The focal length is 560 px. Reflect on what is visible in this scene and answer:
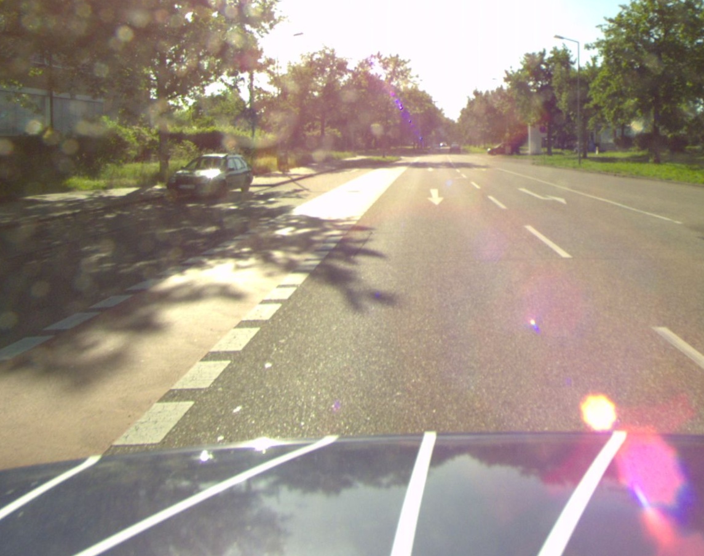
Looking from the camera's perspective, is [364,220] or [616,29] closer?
[364,220]

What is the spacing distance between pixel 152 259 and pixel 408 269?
4.36m

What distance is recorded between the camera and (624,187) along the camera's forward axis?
790 inches

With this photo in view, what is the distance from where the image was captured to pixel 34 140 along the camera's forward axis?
87.8 feet

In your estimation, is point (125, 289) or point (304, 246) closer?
point (125, 289)

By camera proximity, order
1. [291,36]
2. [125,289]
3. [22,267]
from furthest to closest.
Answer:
[291,36] > [22,267] > [125,289]

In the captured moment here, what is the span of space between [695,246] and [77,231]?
480 inches

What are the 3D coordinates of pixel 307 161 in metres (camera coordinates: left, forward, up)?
(3.14, 42.62, 8.89)

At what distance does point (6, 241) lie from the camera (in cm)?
1181

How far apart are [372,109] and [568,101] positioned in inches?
792

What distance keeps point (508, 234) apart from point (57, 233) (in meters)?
9.33

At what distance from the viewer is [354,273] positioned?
7748mm

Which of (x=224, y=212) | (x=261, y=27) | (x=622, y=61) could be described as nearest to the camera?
(x=224, y=212)

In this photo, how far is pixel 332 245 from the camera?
32.4 ft

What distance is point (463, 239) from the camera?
32.0ft

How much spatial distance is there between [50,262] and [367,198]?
375 inches

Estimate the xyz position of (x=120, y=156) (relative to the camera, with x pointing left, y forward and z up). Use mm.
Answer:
(10192, 26406, 5584)

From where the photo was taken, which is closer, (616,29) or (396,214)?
(396,214)

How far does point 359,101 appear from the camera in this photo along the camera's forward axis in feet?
171

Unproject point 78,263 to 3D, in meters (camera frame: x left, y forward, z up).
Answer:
(4.21, 9.72, 0.32)

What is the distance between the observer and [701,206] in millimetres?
13757

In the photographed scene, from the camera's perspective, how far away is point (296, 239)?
1074 centimetres

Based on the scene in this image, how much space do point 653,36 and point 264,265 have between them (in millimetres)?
25571
